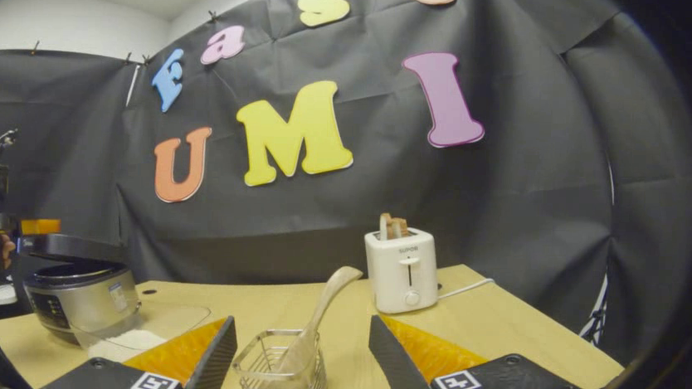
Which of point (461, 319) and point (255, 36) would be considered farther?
point (255, 36)

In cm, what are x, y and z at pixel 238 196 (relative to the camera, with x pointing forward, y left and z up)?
(86.7, 35.7, -0.1)

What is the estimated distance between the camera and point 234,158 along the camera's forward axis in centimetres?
90.2

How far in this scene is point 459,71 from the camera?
0.671m

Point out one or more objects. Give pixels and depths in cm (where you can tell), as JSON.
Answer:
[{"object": "table", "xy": [516, 337]}, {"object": "wooden spoon", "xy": [317, 317], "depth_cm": 25.9}, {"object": "chopstick holder", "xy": [281, 386], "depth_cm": 17.8}, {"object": "toaster", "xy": [402, 271], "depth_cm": 48.4}, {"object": "rice cooker", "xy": [80, 296], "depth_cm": 27.3}]

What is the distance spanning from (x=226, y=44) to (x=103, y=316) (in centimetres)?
130.6

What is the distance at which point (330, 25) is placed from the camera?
2.764ft

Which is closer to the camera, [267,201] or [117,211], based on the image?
[267,201]

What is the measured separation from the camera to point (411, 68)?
71.5cm

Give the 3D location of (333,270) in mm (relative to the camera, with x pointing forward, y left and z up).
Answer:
(768, 33, -250)

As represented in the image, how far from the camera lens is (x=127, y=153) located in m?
1.129

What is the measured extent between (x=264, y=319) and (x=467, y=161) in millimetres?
665

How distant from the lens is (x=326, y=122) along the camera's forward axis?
2.618ft

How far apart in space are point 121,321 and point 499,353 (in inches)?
26.07

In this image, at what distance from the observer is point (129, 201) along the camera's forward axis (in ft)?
3.393

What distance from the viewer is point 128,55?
116.8 centimetres

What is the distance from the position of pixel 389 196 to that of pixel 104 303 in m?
0.732
